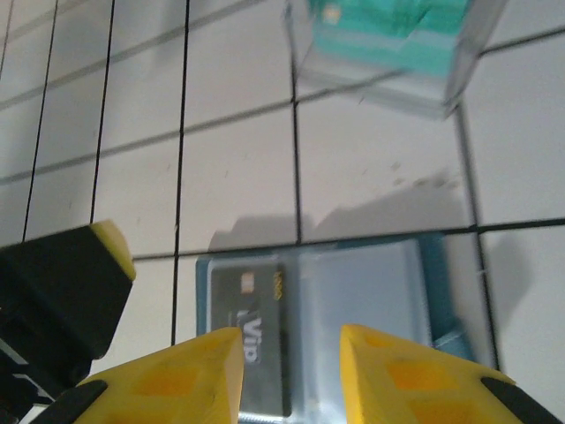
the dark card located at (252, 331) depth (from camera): 213 millimetres
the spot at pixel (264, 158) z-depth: 245 millimetres
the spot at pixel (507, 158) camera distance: 180 millimetres
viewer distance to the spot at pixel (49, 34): 405 millimetres
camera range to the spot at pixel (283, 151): 239 millimetres
